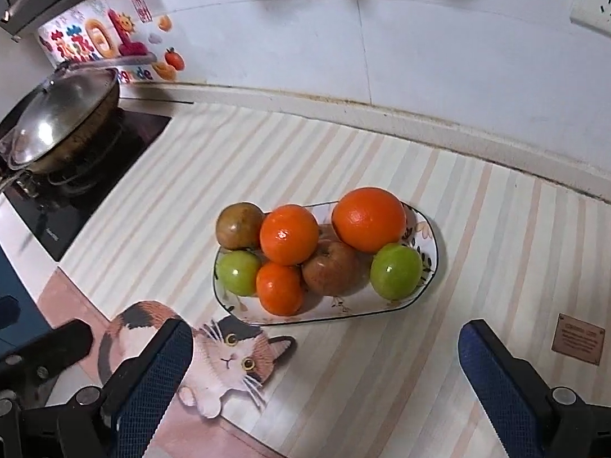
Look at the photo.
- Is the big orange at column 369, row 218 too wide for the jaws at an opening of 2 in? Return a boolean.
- true
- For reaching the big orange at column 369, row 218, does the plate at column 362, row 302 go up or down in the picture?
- up
